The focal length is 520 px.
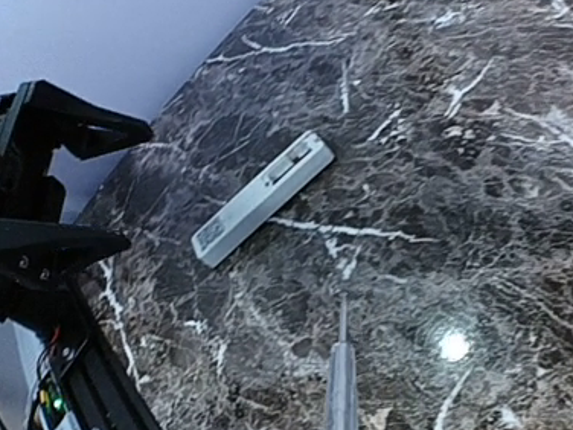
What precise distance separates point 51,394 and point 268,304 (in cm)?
30.3

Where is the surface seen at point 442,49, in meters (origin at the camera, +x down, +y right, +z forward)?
(-0.155, 0.143, 0.455)

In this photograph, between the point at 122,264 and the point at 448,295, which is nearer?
the point at 448,295

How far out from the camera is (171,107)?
2.424ft

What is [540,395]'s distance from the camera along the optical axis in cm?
24.6

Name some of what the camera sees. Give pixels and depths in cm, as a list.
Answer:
- white remote control [262, 198]: 45.2 cm

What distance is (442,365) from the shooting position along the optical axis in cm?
29.2

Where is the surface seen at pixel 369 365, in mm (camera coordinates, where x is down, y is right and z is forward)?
(96, 52, 322)

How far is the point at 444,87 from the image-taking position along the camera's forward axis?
0.42 meters

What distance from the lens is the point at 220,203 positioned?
0.52m

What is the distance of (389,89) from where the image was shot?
0.47m

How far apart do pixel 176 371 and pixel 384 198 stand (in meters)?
0.23

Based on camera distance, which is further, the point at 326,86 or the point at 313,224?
the point at 326,86

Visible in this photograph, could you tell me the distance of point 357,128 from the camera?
461 mm

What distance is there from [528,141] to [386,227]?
12.2 centimetres

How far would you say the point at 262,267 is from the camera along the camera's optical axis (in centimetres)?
43.3

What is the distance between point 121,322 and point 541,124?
432 mm

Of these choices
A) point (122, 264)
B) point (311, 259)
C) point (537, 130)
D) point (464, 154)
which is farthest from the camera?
point (122, 264)
